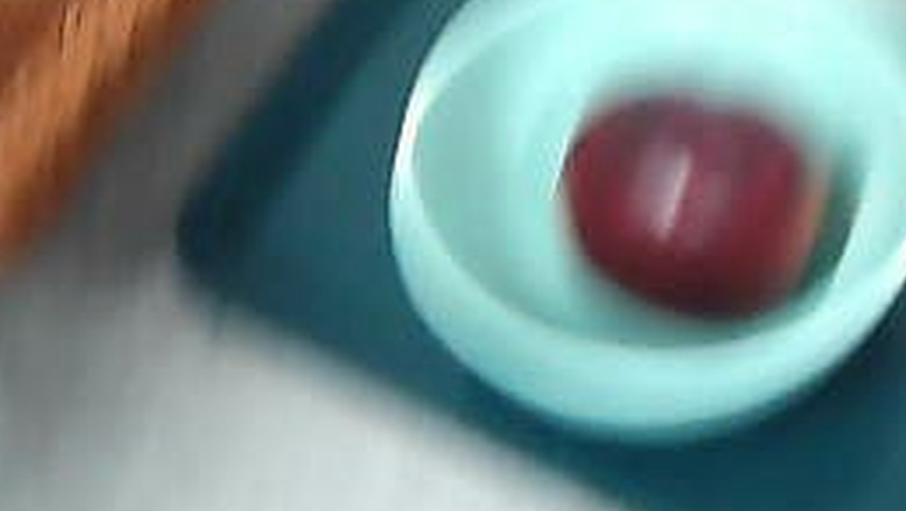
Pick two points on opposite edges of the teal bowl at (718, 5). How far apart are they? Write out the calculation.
True size: about 12.4 cm
Opposite edges: (432, 50), (904, 286)
Apparent size = sqrt((904 - 432)^2 + (286 - 50)^2) = 528 px
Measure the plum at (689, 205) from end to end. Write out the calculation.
True size: about 5.9 cm
Opposite edges: (566, 174), (817, 237)
Apparent size = sqrt((817 - 566)^2 + (237 - 174)^2) = 259 px
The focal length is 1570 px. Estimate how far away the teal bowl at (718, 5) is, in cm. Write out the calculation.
Depth = focal length * true size / apparent size = 1570 * 12.4 / 528 = 36.9 cm
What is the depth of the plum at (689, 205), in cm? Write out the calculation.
Depth = focal length * true size / apparent size = 1570 * 5.9 / 259 = 35.8 cm
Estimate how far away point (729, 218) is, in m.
0.346
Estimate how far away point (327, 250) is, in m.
0.421
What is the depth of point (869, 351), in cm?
38.2
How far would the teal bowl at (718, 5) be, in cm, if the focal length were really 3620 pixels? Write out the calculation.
Depth = focal length * true size / apparent size = 3620 * 12.4 / 528 = 85.0 cm
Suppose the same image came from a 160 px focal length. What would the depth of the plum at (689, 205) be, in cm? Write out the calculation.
Depth = focal length * true size / apparent size = 160 * 5.9 / 259 = 3.6 cm
